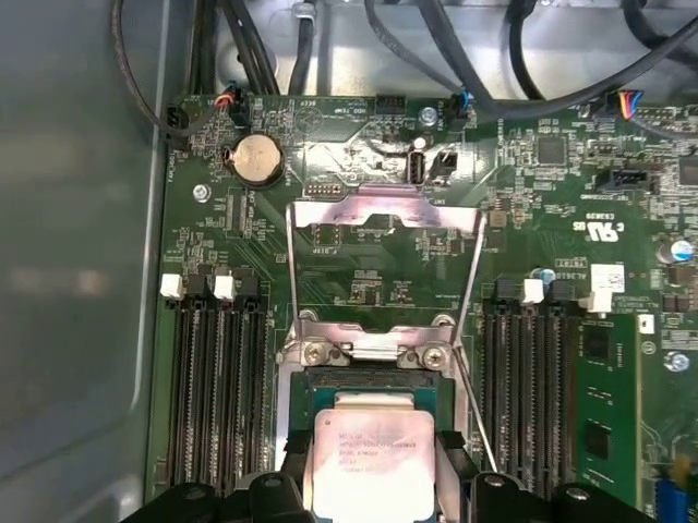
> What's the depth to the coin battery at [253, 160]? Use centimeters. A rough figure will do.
18 cm, roughly.
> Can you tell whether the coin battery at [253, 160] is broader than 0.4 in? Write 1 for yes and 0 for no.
1
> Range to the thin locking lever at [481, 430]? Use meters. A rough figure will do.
0.17 m from the camera.
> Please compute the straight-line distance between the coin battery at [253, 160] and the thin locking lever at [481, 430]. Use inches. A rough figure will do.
approx 6 in
